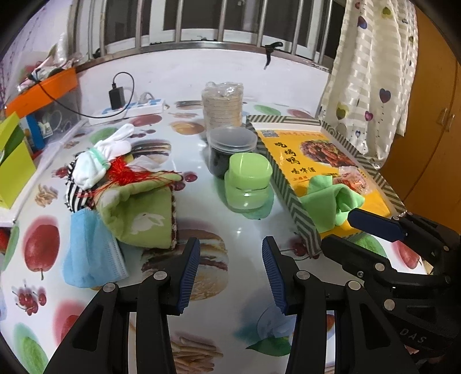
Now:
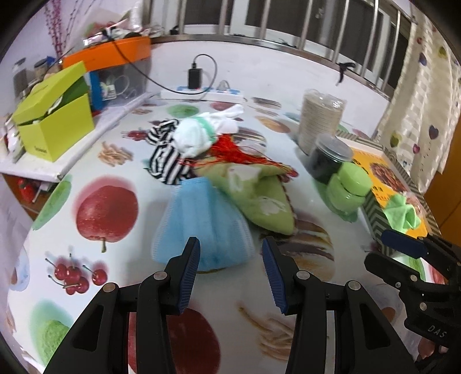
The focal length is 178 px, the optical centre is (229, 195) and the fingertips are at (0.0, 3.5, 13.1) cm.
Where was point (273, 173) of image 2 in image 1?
[145, 189]
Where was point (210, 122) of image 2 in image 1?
[100, 150]
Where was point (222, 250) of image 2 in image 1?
[95, 270]
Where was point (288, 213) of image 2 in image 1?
[165, 226]
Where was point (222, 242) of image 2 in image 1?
[95, 264]
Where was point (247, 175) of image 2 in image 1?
[107, 201]
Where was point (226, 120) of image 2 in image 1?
[115, 144]
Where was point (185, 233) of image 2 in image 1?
[71, 259]
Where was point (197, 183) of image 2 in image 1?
[79, 216]
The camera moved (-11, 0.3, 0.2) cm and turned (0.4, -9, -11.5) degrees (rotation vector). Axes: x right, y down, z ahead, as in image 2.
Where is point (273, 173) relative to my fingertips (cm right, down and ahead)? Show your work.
In image 1: (145, 189)
Lens distortion: small
Corrected for the turn = (145, 189) rotated by (-0.4, 9, 11.5) degrees = (179, 178)
Disparity in x = 179 - 273 = -94 px
Pixels from centre = 179 - 229 = -50 px
Depth = (focal length * move right - pixels from centre * move ahead) / disparity = (178 * (-11) - (-50) * 0.2) / (-94) = (-1958 - (-10)) / (-94) = -1948 / (-94) = 20.7 cm
Right of the camera = (x - centre x) * depth / focal length = (273 - 229) * 20.7 / 178 = 5.1 cm
Down from the camera = (y - centre y) * depth / focal length = (173 - 195) * 20.7 / 178 = -2.6 cm
From the fingertips = (right, down, depth) - fingertips = (5.1, -2.6, 20.7) - (0.0, 3.5, 13.1) = (5.1, -6.1, 7.6) cm
Is that point where the fingertips would close? no
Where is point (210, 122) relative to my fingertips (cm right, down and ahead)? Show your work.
In image 1: (100, 150)
Lens distortion: too large to triangulate
Estimated depth ≈ 22.5 cm
Right of the camera ≈ -2.6 cm
Down from the camera ≈ -9.9 cm
From the fingertips = (right, down, depth) - fingertips = (-2.6, -9.9, 22.5) - (0.0, 3.5, 13.1) = (-2.6, -13.4, 9.4) cm
Is that point where the fingertips would close? no
